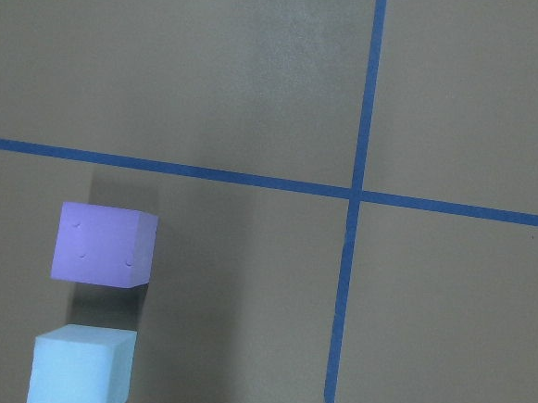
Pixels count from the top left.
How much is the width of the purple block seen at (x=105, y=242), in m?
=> 0.077
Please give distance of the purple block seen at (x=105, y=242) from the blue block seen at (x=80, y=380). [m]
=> 0.104
